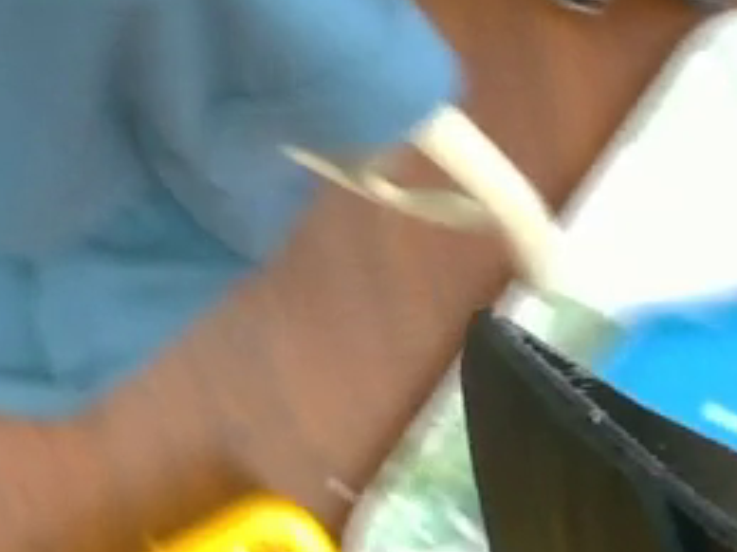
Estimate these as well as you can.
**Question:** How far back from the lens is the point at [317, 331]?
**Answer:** 0.429 m

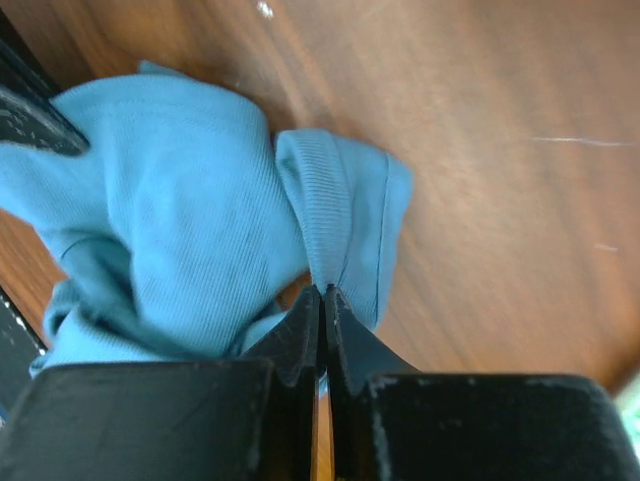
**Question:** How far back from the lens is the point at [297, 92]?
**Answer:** 0.200 m

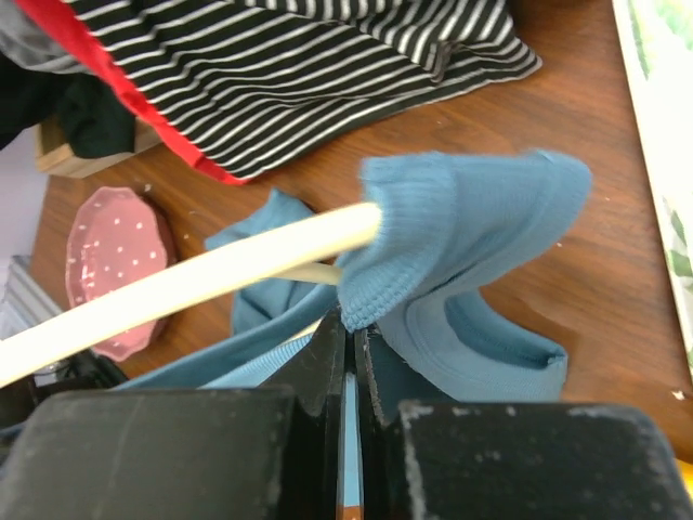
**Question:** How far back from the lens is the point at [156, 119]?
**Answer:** 0.331 m

